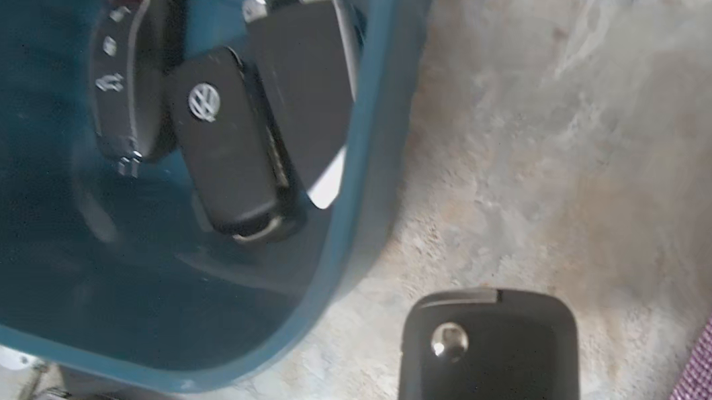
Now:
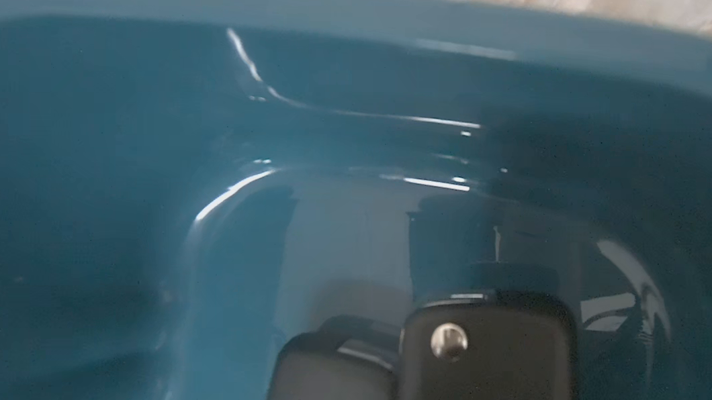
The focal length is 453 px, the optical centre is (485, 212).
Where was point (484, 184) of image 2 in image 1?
out of view
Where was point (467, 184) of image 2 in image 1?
out of view
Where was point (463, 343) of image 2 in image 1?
moved
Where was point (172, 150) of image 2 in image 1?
out of view
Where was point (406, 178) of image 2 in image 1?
out of view
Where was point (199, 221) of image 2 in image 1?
out of view
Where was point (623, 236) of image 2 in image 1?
out of view
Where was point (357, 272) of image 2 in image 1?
out of view
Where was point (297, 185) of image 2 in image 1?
out of view
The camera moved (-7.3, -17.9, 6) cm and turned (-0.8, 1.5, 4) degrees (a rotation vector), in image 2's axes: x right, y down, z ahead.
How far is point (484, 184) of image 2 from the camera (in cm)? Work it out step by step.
Match in image 1: out of view, so can't triangulate
Depth by eye ~ 11.4 cm
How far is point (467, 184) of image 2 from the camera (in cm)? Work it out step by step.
Match in image 1: out of view, so can't triangulate
Depth by eye ~ 11.4 cm
